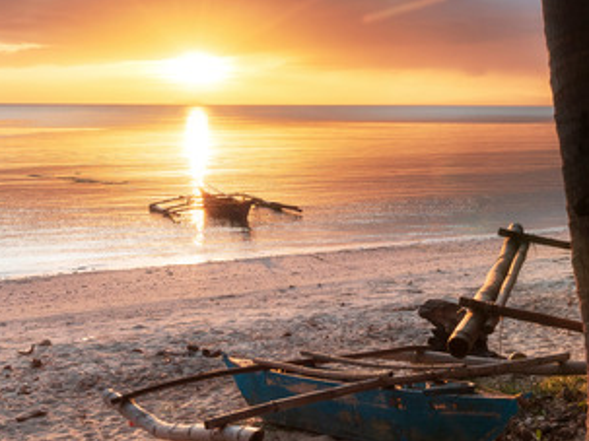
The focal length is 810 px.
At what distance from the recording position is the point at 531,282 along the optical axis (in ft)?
51.1

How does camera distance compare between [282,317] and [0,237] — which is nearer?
[282,317]

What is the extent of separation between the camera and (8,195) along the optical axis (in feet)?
118

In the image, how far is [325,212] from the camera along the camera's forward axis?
3061cm

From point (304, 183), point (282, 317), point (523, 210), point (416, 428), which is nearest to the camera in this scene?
point (416, 428)

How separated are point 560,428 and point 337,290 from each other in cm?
937

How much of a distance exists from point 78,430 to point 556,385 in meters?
4.60

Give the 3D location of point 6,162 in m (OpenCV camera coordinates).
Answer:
(-19.03, -4.04, 56.29)

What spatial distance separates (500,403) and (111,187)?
35.7 meters

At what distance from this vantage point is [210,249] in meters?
23.3

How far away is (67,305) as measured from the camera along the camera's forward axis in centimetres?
1544

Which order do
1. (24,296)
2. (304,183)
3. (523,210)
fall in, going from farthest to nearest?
(304,183), (523,210), (24,296)

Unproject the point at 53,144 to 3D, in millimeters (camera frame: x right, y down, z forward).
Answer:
(-22913, -7462, 80299)

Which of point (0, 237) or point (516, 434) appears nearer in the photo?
point (516, 434)

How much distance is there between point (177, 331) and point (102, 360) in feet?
6.18

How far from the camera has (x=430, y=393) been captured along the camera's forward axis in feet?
20.7

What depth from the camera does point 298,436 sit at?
739cm

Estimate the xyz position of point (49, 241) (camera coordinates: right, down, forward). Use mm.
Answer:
(-6993, 548, 24455)

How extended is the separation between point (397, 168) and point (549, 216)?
21.5 m

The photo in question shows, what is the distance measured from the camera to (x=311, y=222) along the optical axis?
92.9ft

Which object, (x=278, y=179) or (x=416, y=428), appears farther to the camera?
(x=278, y=179)

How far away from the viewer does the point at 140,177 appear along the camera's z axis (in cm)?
4532

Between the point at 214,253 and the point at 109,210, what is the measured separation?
10317 mm
